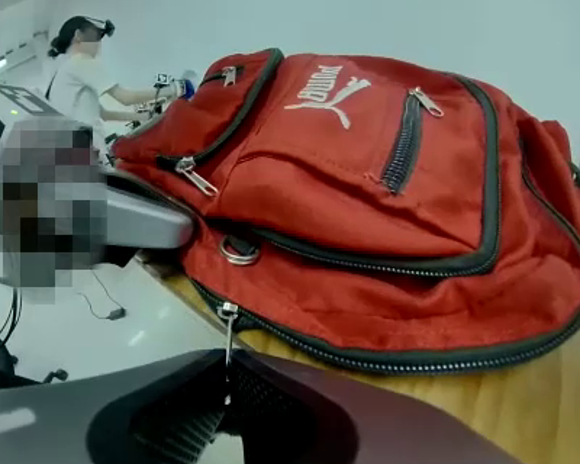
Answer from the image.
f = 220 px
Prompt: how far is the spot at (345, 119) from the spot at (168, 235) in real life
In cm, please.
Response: About 13.8 centimetres apart.

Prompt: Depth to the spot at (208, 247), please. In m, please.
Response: That's 0.162 metres.

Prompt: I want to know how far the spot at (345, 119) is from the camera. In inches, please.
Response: It's roughly 5.3 inches from the lens.

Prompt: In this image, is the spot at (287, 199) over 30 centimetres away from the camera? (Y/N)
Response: N

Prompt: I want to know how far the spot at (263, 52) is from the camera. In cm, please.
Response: Its depth is about 21.9 centimetres.

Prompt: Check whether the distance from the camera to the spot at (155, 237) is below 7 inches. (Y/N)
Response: Y

